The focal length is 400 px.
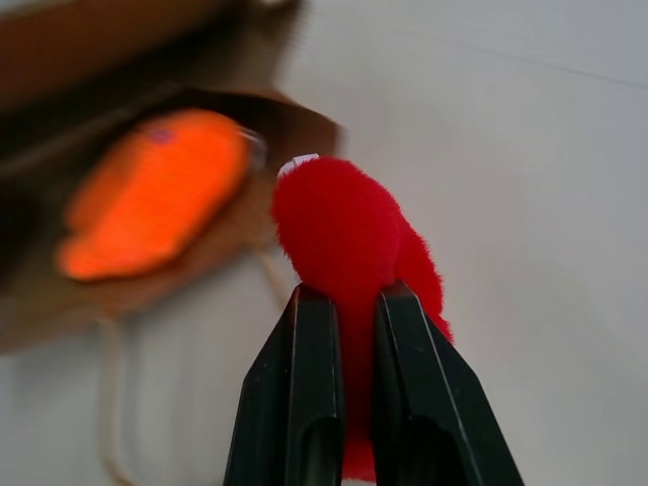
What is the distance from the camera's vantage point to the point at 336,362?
63 millimetres

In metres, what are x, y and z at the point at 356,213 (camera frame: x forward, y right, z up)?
(0.087, 0.008, 0.006)

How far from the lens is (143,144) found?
0.20 m

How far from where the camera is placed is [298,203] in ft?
0.31

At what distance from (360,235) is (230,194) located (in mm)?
141

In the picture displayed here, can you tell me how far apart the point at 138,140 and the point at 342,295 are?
172mm

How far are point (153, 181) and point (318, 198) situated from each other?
13.4 cm

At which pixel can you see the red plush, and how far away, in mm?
[339, 228], 85 mm

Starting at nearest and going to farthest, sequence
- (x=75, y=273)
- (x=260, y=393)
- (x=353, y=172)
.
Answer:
(x=260, y=393) → (x=353, y=172) → (x=75, y=273)

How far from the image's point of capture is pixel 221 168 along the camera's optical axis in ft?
0.67

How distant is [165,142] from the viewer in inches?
7.94

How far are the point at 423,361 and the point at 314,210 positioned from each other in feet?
0.14

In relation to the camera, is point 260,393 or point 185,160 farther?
point 185,160

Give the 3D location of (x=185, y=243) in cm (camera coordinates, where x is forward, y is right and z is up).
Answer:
(19.8, -6.6, 0.0)

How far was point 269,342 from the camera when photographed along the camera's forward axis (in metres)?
0.07

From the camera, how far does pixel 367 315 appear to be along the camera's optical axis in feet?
0.24

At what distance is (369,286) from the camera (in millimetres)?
77

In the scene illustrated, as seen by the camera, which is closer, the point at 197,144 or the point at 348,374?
the point at 348,374
